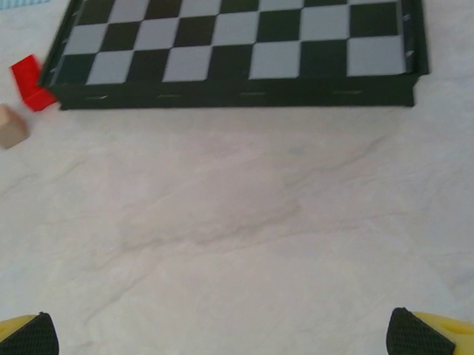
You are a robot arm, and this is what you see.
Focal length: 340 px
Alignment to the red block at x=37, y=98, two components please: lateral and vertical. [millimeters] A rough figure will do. Left by 197 millimetres / up by 10 millimetres
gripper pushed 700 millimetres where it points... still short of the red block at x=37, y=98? No
